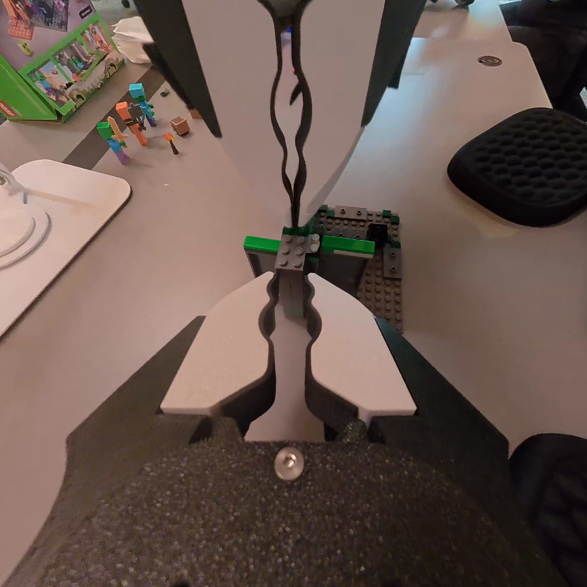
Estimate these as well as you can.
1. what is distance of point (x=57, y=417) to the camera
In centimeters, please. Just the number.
18.1
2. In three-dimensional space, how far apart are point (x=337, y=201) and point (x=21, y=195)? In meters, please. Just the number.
0.356
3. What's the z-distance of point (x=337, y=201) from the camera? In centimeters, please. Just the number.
26.8
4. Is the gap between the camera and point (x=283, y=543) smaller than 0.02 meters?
nope
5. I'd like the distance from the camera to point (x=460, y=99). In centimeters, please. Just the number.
34.8
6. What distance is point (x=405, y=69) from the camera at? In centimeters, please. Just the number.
39.0
